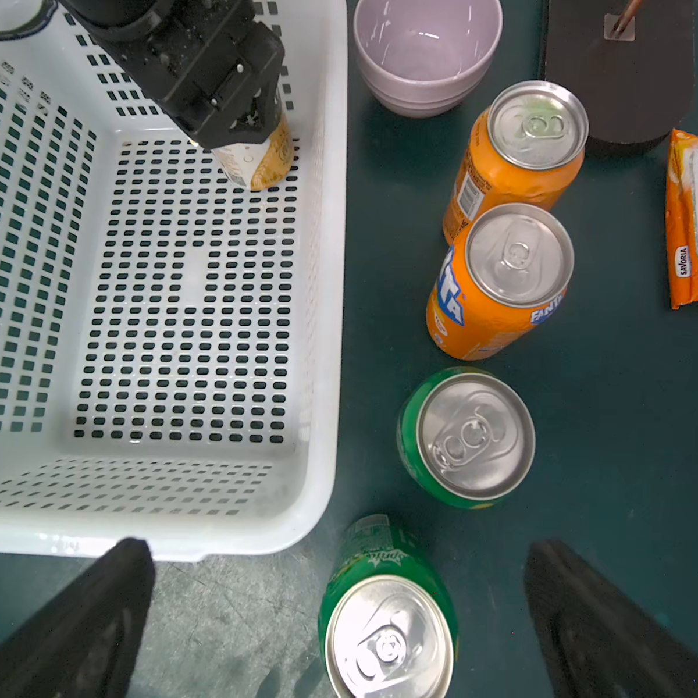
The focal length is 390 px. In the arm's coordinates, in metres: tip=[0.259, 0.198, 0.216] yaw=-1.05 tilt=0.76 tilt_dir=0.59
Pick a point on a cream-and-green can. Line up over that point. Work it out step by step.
Cream-and-green can: pixel (263, 167)
Going straight down, the gripper lands at: (348, 499)
Error right in the picture ≈ -0.068 m
Error up in the picture ≈ 0.243 m
Picture right, in the arm's axes = (cos(yaw), sin(yaw)) = (cos(-1.05), sin(-1.05)) = (0.498, -0.867)
Picture up, in the arm's axes = (-sin(yaw), cos(yaw)) = (0.867, 0.498)
Move = error right × picture right + error up × picture up = -0.068 × (0.498, -0.867) + 0.243 × (0.867, 0.498) = (0.177, 0.180) m
Goal = tip + move = (0.259, 0.198) + (0.177, 0.180) = (0.436, 0.378) m
Distance to move = √(0.177² + 0.180²) = 0.252 m
Lined up before moving (within 0.02 m)? 0.252 ≥ 0.02, so no
